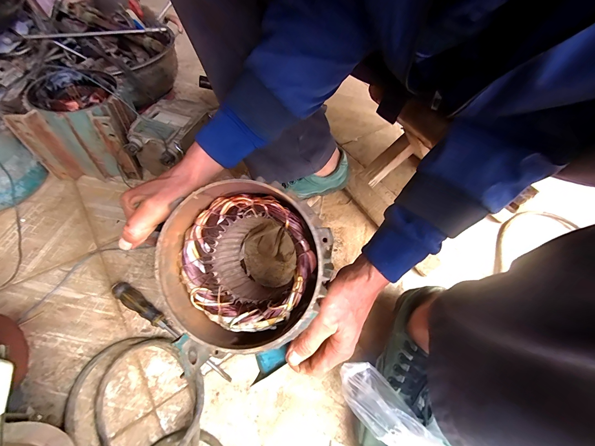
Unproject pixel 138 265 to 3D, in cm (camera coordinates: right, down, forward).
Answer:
(-29.2, 7.8, 49.4)

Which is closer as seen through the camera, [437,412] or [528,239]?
[437,412]

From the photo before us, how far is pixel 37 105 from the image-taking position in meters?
0.501

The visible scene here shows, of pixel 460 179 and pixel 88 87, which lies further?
pixel 88 87

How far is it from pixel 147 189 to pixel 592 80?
0.362m

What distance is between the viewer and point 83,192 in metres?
0.563

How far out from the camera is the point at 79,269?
0.476m

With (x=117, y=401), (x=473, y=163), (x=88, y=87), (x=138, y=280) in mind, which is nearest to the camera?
(x=473, y=163)

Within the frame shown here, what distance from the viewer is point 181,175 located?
30.1 cm

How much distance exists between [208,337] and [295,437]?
228mm

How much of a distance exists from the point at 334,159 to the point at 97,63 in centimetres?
57.4

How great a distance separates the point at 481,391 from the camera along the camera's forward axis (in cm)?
23.6

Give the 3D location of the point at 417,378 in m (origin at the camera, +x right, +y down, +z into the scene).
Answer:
(0.152, 0.196, 0.340)

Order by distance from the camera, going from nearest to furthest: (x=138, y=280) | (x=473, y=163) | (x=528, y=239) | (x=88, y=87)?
(x=473, y=163) → (x=138, y=280) → (x=88, y=87) → (x=528, y=239)

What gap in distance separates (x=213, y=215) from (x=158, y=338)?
0.857ft

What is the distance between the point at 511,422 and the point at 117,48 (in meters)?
0.924

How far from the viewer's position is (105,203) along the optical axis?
551 millimetres

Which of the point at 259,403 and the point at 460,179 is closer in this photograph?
the point at 460,179

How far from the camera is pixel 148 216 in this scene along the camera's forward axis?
0.906 ft

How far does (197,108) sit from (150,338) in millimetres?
435

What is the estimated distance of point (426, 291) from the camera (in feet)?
1.298

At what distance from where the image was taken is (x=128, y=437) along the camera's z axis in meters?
0.355

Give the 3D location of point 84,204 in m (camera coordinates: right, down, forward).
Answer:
(-0.433, -0.038, 0.546)
